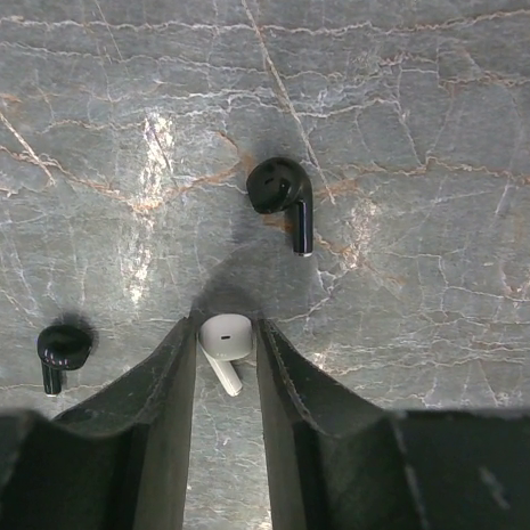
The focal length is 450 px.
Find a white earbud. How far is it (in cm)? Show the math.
Position in the image: (226, 334)
Endpoints: (204, 355), (247, 355)
Size in pixels = 247 − 204 = 43 px
Physical size ≈ 1.4 cm
Distance from the camera = focal length × physical size / size in pixels = 450 × 1.4 / 43 = 14.7 cm
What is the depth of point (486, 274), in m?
0.139
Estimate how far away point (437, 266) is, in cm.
13.9
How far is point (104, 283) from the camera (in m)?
0.152
